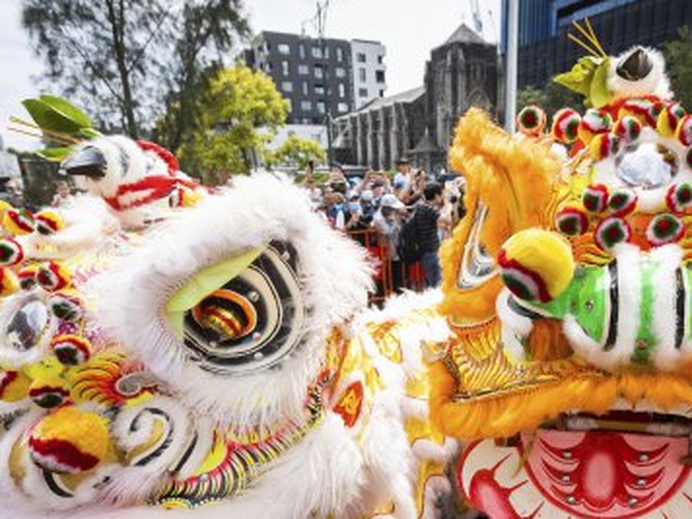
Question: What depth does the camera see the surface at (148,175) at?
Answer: 1.35 m.

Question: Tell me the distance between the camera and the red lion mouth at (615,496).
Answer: 1.18 m.

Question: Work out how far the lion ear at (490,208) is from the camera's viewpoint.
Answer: 1.27 m.

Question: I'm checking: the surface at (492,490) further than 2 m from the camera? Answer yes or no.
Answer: No.

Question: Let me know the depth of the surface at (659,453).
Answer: 1.18 m.

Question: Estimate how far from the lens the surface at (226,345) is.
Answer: 1.13 m.

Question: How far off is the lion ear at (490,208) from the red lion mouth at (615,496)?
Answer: 0.58 m.

